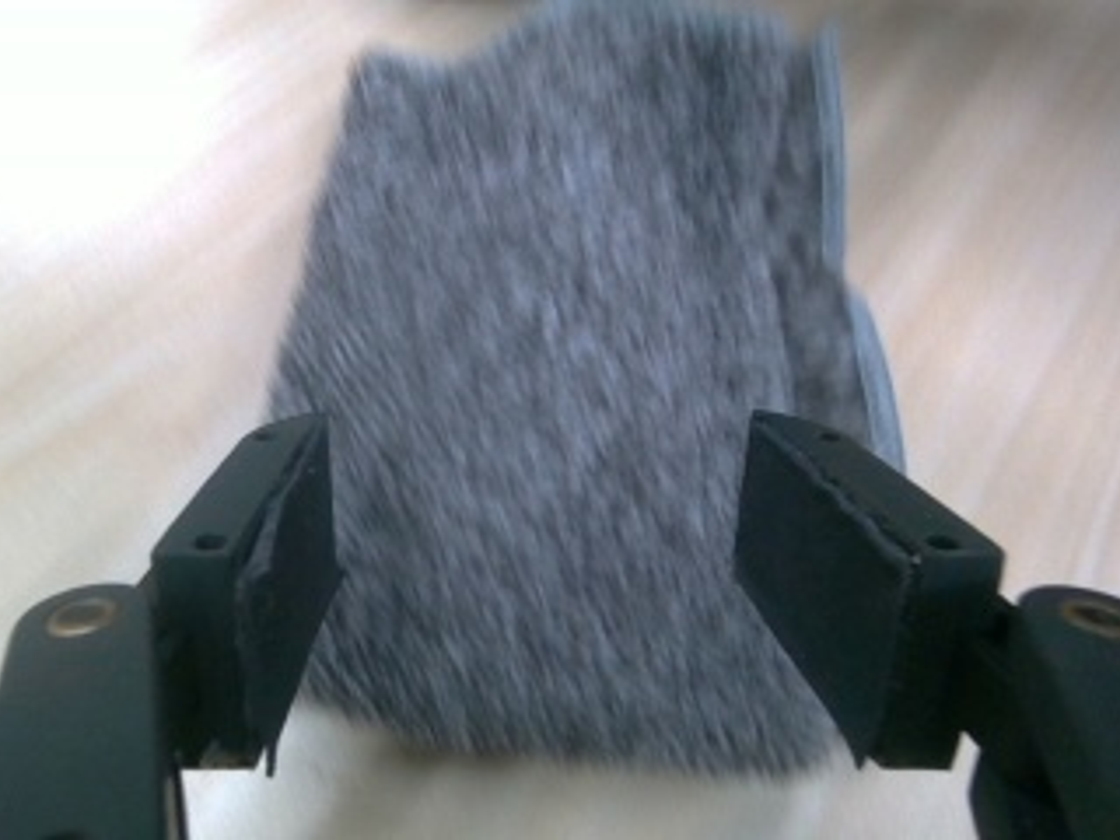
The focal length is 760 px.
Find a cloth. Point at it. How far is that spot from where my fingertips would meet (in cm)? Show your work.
Where the fingertips would meet: at (531, 464), depth: about 11.2 cm
Cloth: at (579, 439), depth: about 15.0 cm
Forward = object depth - fingertip depth = 15.0 - 11.2 = 3.8 cm
Right of the fingertips: about 1.3 cm
Down from the fingertips: about -0.3 cm
Distance = sqrt(forward^2 + right^2 + down^2) = sqrt(3.8^2 + 1.3^2 + (-0.3)^2) = 4.0 cm
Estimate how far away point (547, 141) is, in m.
0.187
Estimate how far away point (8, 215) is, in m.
0.172
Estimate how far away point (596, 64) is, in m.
0.198
